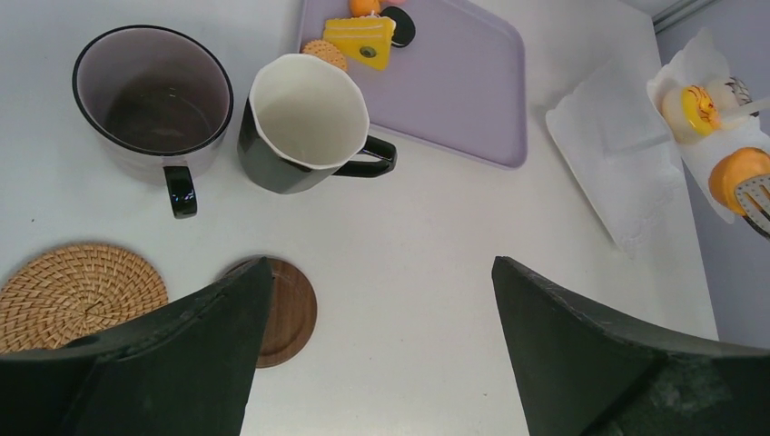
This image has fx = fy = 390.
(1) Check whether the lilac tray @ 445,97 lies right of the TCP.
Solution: yes
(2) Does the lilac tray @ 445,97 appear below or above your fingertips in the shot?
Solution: above
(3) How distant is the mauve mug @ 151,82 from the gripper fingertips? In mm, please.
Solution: 264 millimeters
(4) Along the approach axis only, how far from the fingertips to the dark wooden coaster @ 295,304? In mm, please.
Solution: 77 millimeters
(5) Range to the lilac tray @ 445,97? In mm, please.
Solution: 470 millimeters
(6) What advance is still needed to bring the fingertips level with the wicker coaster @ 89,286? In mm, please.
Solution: 57 millimeters
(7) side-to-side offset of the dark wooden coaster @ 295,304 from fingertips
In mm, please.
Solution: 78 millimeters to the left
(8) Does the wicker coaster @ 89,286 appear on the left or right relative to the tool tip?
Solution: left
